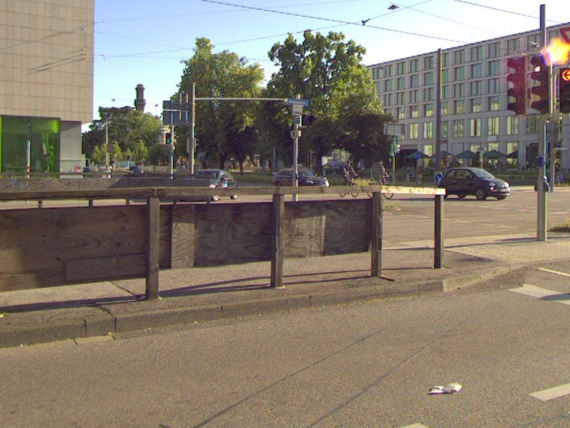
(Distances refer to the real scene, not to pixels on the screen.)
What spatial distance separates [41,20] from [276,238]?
35652mm

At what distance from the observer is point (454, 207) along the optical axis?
1962 cm

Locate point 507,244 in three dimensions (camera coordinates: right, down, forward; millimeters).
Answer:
(3822, 487, 10305)

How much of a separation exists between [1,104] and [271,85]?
3671cm

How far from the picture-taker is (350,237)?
23.5 feet

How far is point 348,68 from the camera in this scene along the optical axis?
62246 mm

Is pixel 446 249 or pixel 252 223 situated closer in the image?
pixel 252 223

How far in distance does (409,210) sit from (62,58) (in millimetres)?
27944

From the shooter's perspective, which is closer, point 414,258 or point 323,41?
point 414,258

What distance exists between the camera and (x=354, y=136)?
60621 millimetres

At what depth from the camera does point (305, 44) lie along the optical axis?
67.1 meters

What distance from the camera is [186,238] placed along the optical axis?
6.01 metres

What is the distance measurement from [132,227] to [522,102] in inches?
333

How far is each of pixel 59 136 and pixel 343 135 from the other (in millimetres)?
29173

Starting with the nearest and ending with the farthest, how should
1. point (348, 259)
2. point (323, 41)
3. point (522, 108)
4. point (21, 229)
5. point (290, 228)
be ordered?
point (21, 229), point (290, 228), point (348, 259), point (522, 108), point (323, 41)

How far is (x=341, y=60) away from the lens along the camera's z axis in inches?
2630

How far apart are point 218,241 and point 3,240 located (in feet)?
6.87

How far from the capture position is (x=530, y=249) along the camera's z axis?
9.91 meters

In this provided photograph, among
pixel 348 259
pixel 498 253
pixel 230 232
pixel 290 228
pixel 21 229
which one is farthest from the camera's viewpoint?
pixel 498 253

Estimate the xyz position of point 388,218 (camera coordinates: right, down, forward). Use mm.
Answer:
(2678, 100, 15491)

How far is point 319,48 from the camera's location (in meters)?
64.8

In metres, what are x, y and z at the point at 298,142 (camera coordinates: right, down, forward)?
(1.64, -8.37, 71.38)
